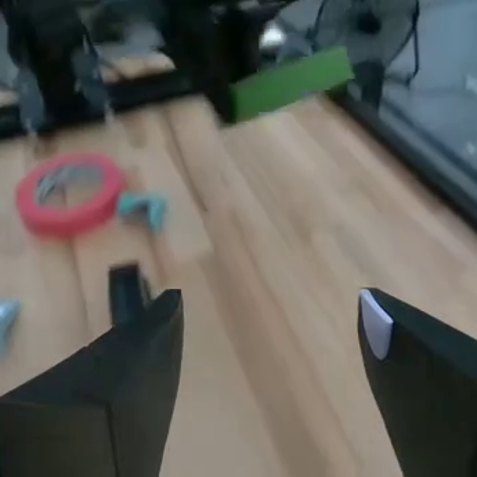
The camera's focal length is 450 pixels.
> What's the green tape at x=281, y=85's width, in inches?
~1.0 in
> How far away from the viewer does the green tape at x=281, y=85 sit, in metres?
~0.314 m
